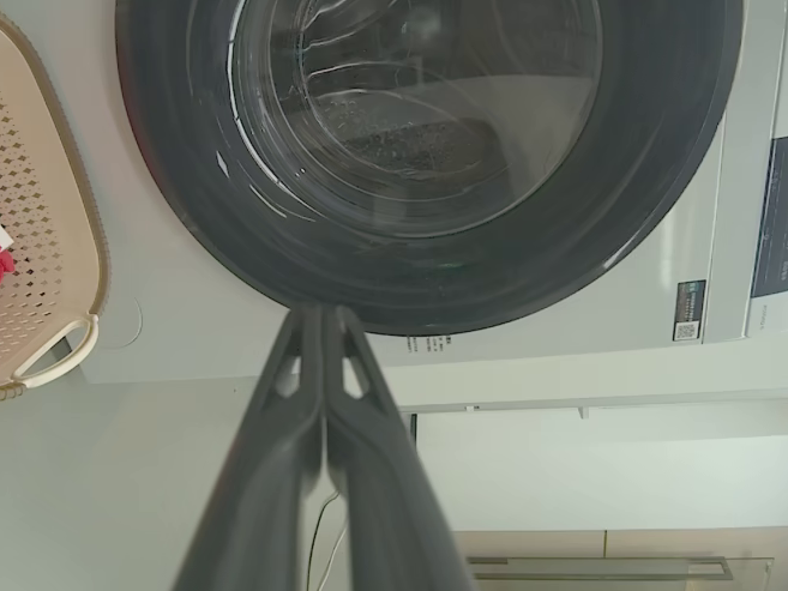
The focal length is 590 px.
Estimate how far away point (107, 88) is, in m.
0.516
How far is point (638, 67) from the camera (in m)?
0.442
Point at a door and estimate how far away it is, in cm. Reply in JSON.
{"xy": [431, 62], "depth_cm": 50.7}
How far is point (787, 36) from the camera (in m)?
0.418
